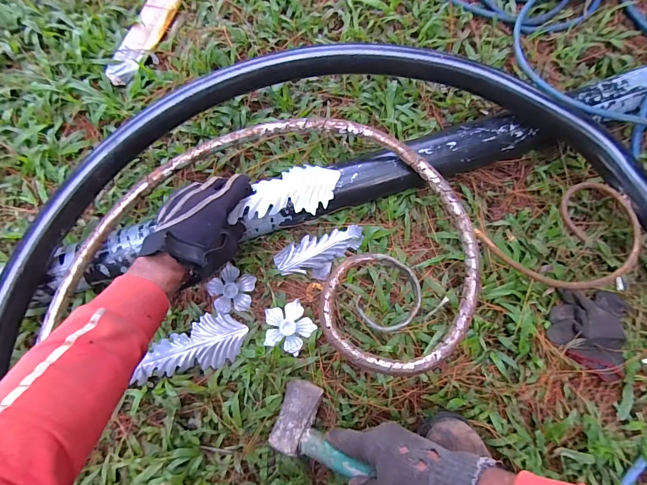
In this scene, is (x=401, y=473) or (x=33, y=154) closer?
(x=401, y=473)

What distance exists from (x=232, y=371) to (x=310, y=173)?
31.8 centimetres

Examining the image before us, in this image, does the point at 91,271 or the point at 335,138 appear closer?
the point at 91,271

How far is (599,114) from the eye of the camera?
538 mm

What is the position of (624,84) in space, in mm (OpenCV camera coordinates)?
(476, -249, 551)

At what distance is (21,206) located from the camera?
58.6 centimetres

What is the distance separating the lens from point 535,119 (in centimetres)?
53.0

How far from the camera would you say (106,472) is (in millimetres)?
488

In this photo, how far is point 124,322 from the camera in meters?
0.32

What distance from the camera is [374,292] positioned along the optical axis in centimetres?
53.6

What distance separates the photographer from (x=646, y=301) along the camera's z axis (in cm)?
53.2

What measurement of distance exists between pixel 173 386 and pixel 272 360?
0.15 meters

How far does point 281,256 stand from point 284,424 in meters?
0.24

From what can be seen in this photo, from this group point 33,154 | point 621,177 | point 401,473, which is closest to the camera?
point 401,473

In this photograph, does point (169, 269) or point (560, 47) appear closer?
point (169, 269)

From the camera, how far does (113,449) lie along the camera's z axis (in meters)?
0.50

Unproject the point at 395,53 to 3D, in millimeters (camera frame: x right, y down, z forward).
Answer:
(108, -285, 525)

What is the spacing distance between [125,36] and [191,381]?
0.62 m

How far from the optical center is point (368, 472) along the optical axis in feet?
1.40

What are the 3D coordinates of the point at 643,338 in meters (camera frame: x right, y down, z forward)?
(0.484, 0.145, 0.527)

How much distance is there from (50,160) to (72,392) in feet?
1.63

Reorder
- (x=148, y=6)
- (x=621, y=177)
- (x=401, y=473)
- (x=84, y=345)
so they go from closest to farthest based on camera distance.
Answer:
(x=84, y=345)
(x=401, y=473)
(x=621, y=177)
(x=148, y=6)

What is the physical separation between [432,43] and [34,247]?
0.71m
